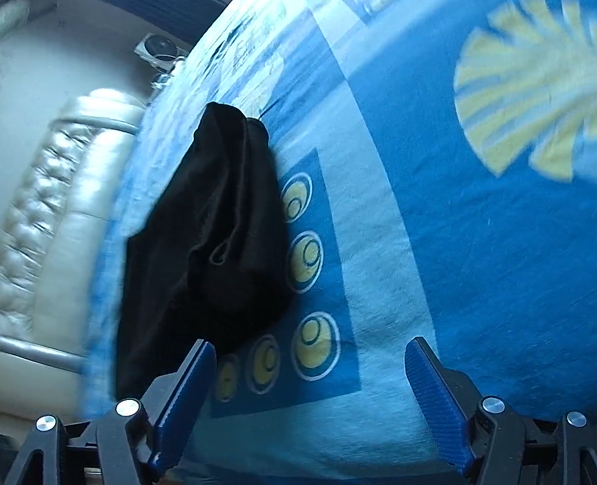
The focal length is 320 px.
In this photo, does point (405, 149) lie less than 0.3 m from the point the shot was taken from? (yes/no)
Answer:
Yes.
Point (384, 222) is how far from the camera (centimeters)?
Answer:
It's 14.0 cm away.
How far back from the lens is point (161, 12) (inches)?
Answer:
Maybe 82.3 in.
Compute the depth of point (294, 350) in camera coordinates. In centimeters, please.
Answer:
It's 15.6 cm away.
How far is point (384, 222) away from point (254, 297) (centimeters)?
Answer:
About 7.5 cm.
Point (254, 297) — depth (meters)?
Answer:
I'd estimate 0.161 m.
